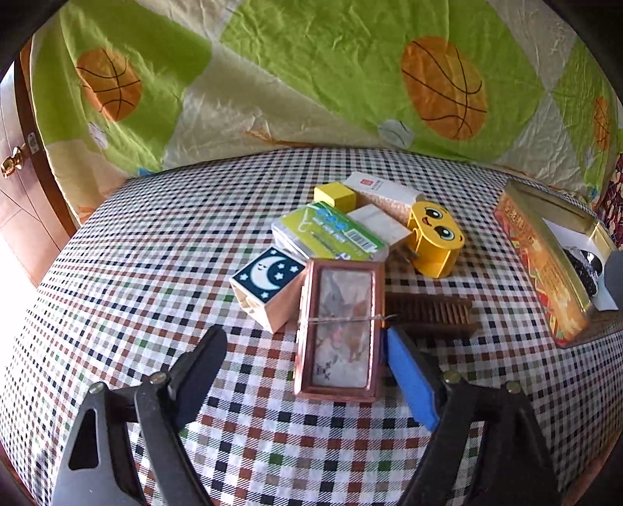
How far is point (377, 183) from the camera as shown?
0.703 feet

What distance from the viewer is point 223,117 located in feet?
0.93

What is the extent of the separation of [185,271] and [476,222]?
0.977 feet

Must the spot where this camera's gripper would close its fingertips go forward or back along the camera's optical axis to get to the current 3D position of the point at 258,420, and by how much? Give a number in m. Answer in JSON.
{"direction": "back", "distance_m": 0.025}

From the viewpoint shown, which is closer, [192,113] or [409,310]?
[409,310]

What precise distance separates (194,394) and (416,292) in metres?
0.15

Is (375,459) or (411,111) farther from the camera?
(411,111)

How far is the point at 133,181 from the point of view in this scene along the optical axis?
0.35 metres

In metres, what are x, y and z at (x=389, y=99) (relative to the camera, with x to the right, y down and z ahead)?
(0.114, -0.224, 0.248)

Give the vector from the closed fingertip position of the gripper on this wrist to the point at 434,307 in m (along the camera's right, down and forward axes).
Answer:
(0.082, -0.009, 0.002)

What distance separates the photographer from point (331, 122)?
0.30 m

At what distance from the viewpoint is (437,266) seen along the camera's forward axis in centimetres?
15.8

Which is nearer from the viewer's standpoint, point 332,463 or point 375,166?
point 332,463

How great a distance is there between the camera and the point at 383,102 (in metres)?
0.26

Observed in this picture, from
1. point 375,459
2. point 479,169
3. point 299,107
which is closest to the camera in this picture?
point 375,459

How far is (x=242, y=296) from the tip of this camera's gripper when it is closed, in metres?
0.04

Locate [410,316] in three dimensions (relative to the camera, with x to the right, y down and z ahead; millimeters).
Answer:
(63, 30, 130)

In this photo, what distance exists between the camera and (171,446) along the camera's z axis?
0.04 meters

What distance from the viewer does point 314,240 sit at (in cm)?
16.0

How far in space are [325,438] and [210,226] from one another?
206 mm

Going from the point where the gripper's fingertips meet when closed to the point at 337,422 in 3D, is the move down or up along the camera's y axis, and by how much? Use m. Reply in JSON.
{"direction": "down", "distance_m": 0.046}

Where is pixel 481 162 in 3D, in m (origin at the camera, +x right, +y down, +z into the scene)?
(0.313, -0.184, 0.304)

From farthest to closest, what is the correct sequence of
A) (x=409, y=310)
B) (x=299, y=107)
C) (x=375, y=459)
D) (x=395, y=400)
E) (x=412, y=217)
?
(x=299, y=107)
(x=412, y=217)
(x=409, y=310)
(x=395, y=400)
(x=375, y=459)

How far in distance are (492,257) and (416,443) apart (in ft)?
0.59

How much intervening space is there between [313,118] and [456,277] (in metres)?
0.28

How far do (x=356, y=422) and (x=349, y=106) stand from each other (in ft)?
1.15

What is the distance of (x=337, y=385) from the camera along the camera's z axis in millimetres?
102
